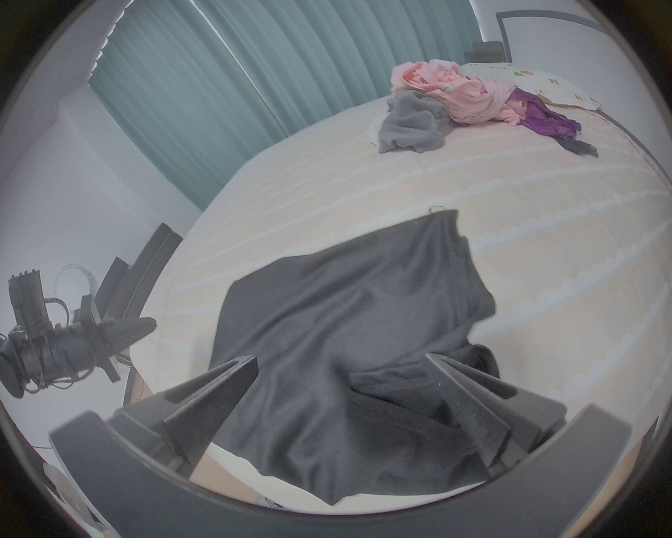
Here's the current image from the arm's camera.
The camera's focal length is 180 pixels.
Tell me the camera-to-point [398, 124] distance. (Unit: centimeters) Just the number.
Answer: 28.3
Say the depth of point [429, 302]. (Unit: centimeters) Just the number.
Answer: 13.3
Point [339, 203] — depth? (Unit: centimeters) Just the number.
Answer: 28.5
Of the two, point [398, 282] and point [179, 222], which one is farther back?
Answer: point [179, 222]
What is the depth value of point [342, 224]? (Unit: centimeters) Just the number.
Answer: 25.3
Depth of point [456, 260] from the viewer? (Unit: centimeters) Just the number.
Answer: 13.5
